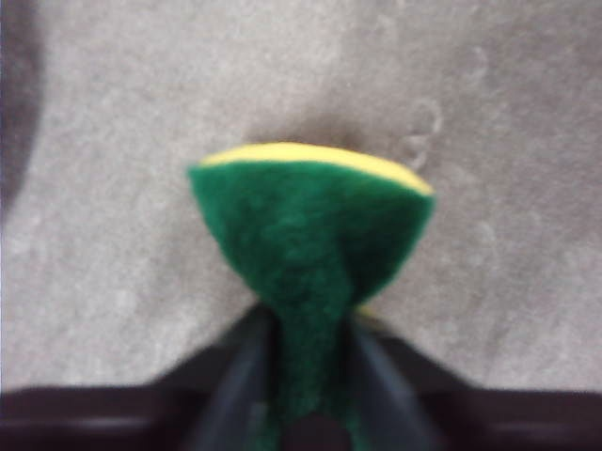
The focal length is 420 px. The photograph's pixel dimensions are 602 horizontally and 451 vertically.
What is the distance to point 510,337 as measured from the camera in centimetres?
14.5

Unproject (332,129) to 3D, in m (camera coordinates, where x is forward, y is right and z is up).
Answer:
(0.142, 0.008, 0.032)

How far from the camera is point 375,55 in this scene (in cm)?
14.1

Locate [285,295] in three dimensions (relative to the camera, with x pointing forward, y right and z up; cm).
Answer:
(11.8, -0.6, -2.0)

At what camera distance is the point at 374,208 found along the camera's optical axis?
0.416ft

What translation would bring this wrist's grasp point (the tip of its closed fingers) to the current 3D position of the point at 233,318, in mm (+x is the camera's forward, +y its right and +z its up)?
(22, -27, -3)

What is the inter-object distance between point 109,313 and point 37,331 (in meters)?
0.03

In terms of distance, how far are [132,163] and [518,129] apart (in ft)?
0.42

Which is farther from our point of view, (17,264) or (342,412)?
(17,264)

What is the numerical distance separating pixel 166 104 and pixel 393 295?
100 millimetres

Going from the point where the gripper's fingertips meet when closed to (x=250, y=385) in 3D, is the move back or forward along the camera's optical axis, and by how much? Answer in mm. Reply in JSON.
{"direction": "back", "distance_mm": 25}

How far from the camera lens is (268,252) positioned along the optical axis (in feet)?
0.40

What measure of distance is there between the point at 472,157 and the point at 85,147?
0.424 feet

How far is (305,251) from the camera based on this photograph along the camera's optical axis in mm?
120

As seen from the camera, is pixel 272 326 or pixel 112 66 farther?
pixel 112 66

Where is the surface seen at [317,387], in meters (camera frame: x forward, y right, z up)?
(0.114, 0.002, -0.044)

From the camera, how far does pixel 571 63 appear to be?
0.464 feet

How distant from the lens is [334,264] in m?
0.12

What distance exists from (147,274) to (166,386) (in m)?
0.07

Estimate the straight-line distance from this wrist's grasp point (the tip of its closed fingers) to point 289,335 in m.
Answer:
0.009

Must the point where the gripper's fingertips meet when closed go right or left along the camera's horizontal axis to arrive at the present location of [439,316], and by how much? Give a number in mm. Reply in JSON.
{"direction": "right", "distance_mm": 44}

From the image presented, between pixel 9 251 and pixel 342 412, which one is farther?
pixel 9 251

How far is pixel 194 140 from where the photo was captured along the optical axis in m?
0.14

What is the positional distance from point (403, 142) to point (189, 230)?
3.06 inches

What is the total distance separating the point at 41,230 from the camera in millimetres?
143
